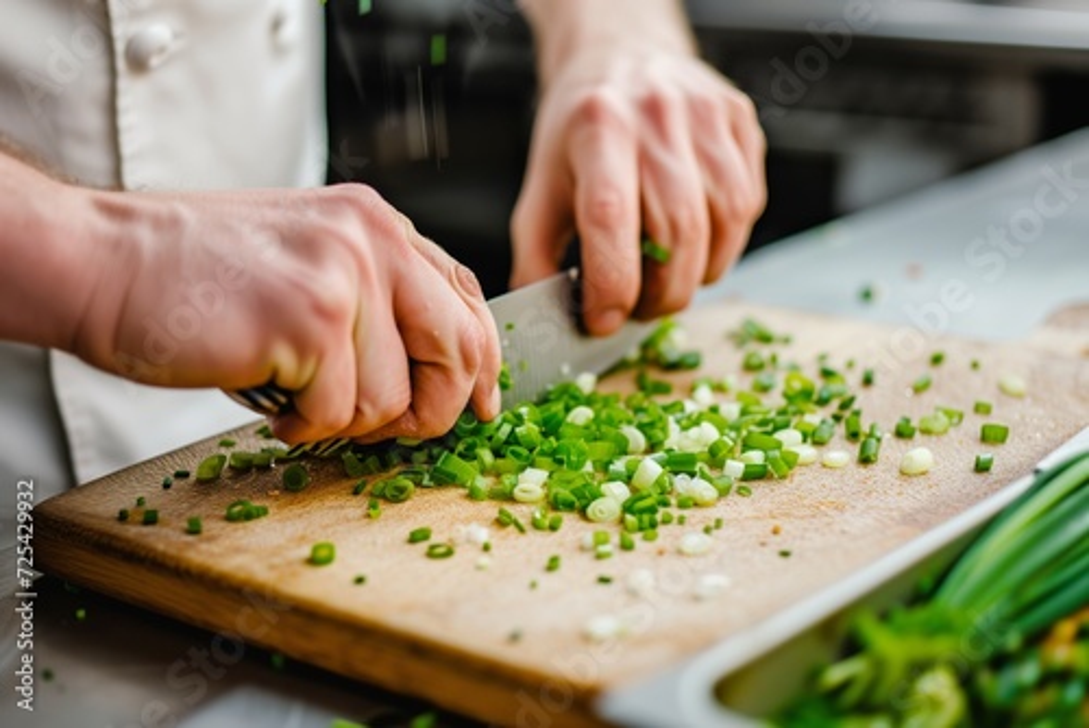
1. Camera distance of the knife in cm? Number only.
74.5
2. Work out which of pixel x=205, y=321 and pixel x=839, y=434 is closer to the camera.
pixel x=205, y=321
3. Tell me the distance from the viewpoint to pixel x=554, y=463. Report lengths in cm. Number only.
69.5
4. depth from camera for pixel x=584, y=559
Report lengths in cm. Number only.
63.4
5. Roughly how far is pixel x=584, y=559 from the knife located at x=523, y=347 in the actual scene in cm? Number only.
13.1
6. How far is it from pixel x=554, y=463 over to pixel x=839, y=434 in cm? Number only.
10.7
